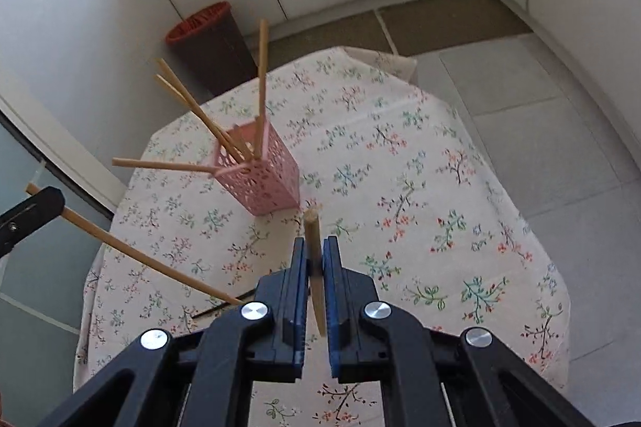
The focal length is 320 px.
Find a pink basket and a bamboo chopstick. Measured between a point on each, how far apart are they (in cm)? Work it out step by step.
Pink basket: pixel (264, 183), depth ≈ 37.5 cm
Bamboo chopstick: pixel (264, 25), depth ≈ 34.2 cm
Difference across the image ≈ 18.2 cm
Depth difference = 37.5 - 34.2 = 3.3 cm
Distance = sqrt(difference across the image^2 + depth difference^2) = sqrt(18.2^2 + 3.3^2) = 18.5 cm
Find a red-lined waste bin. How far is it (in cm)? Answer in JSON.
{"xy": [206, 40], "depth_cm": 94.9}
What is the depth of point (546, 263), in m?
0.27
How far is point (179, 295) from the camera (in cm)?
38.6
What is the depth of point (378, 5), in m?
1.16
